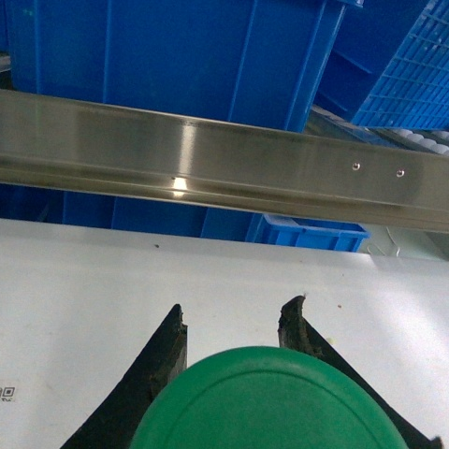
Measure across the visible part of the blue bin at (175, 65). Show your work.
Actual span: about 32.0 cm
Opposite edges: (12, 65), (324, 65)
Span in pixels = 324 - 12 = 312 px
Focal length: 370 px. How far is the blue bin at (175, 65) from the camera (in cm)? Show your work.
Distance = focal length * actual span / span in pixels = 370 * 32.0 / 312 = 37.9 cm
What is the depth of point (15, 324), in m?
0.364
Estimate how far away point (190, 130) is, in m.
0.378
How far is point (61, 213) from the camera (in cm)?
77.4
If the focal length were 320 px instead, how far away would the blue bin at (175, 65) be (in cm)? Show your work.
Distance = focal length * actual span / span in pixels = 320 * 32.0 / 312 = 32.8 cm
